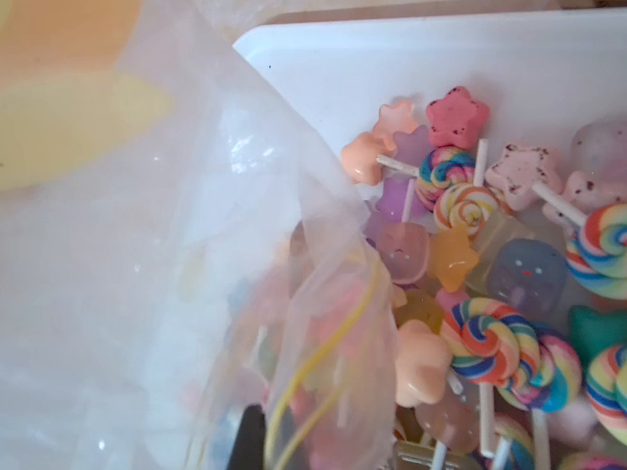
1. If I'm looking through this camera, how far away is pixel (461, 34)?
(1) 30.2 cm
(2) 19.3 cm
2
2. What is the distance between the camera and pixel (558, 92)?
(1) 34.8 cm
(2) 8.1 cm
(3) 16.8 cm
3
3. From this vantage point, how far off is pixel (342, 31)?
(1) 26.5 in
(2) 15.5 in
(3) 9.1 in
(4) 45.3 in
3
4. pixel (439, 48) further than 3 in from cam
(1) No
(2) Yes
2
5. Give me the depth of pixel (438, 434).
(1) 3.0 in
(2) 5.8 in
2
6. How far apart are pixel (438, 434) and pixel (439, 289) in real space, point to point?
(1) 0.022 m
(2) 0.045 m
2
